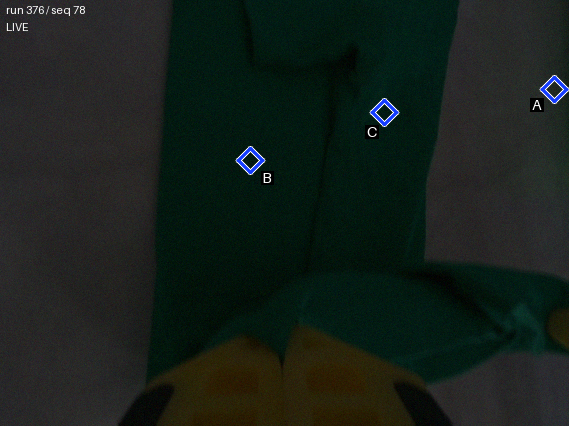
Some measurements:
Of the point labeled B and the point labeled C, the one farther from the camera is the point labeled C.
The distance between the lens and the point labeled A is 41.2 centimeters.
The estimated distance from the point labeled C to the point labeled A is 30.3 centimeters.
